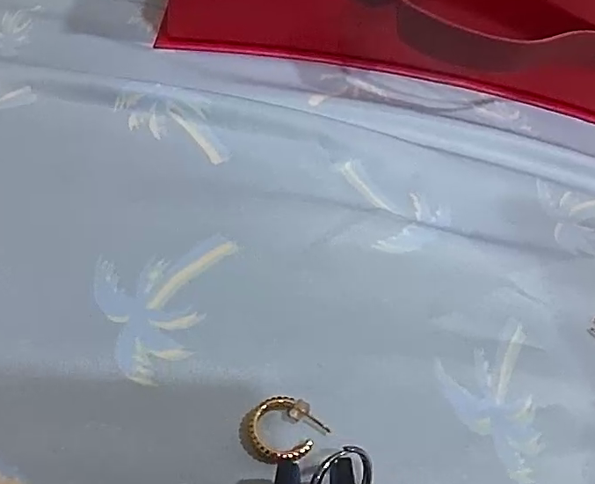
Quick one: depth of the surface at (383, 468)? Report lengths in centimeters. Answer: The surface at (383, 468) sits about 13.3 cm away.
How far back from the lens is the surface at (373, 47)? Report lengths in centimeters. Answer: About 26.1 cm.
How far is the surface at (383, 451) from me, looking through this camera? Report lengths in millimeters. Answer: Somewhere near 136 mm.
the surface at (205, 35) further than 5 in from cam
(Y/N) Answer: Y
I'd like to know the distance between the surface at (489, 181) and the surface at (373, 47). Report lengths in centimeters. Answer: About 9.3 cm apart.
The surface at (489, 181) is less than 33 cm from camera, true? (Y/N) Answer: Y
